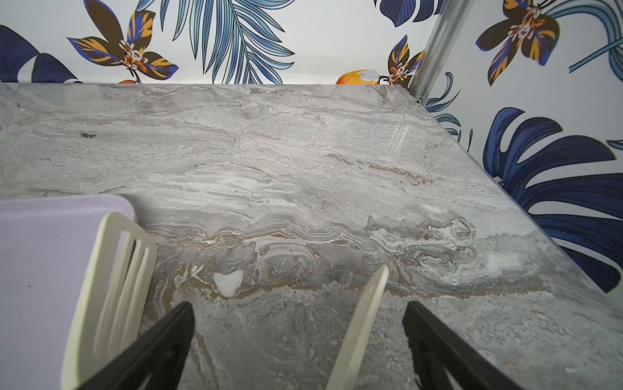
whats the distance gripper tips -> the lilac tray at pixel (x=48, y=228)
0.220m
